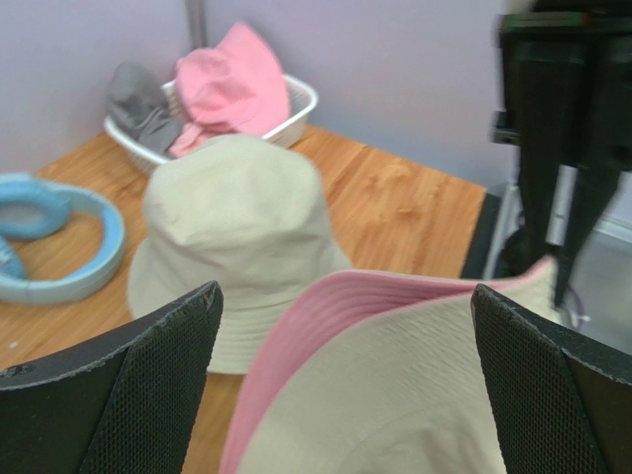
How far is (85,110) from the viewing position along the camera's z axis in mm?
789

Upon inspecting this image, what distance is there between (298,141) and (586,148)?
742 millimetres

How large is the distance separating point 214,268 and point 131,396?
286mm

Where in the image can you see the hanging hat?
(395, 395)

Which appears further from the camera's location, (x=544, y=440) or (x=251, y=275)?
(x=251, y=275)

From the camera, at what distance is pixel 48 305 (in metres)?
0.551

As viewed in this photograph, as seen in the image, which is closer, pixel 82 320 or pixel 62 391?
pixel 62 391

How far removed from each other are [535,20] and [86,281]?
1.842ft

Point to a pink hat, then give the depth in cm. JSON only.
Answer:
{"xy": [232, 85], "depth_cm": 81.1}

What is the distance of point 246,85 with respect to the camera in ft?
2.704

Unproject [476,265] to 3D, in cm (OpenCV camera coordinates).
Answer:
(26.8, 4.8, 69.2)

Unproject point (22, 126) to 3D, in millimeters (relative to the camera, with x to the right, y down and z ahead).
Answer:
(-454, -172, 694)

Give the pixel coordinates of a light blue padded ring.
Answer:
(54,212)

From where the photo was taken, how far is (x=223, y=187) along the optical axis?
0.381 meters

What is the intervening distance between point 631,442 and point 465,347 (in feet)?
0.451

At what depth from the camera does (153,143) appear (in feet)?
2.296

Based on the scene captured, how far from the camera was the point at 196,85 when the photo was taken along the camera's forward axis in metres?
0.805

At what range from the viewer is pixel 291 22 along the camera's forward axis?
850 mm

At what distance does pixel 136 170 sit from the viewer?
76.9 cm

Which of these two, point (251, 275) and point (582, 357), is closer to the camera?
point (582, 357)
